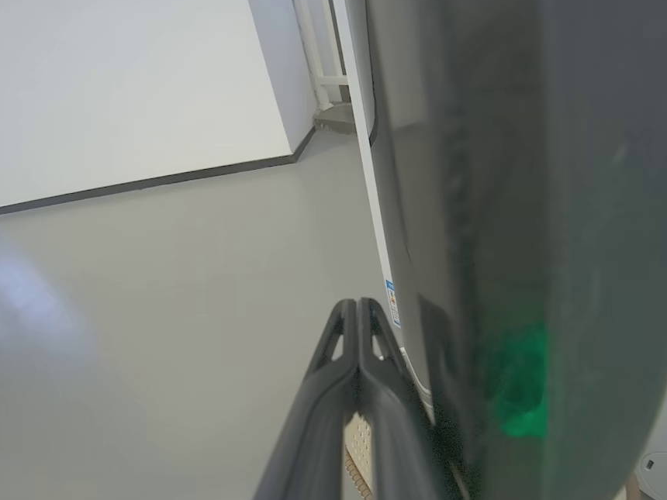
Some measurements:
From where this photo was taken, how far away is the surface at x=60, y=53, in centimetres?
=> 143.8 centimetres or so.
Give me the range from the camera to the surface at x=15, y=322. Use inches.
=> Estimated at 39.6 inches.
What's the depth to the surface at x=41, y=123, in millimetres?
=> Roughly 1631 millimetres.
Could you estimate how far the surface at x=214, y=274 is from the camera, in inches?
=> Estimated at 40.1 inches.
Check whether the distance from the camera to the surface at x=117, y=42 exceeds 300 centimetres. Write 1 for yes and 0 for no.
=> 0
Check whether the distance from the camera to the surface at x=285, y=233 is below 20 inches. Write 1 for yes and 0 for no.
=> 0
